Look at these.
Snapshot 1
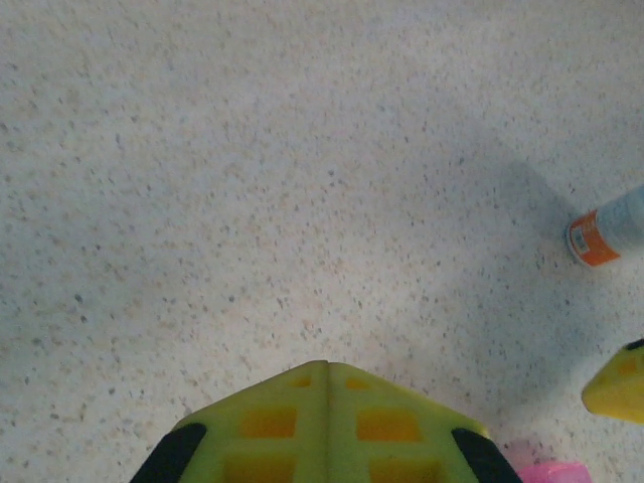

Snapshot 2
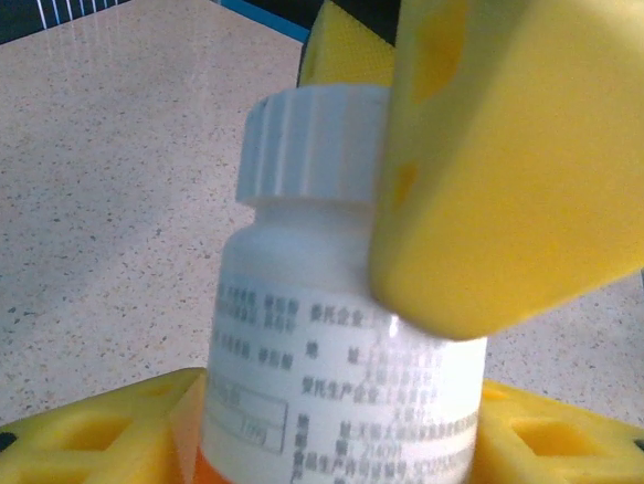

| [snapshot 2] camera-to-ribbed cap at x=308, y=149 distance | 0.057 meters |
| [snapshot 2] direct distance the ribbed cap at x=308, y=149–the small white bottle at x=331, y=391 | 0.031 meters |
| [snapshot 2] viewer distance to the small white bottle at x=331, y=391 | 0.053 meters |
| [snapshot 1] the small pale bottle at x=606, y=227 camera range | 0.266 meters |
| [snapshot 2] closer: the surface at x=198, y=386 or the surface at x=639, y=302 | the surface at x=198, y=386 |
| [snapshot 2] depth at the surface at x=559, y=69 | 0.032 meters |
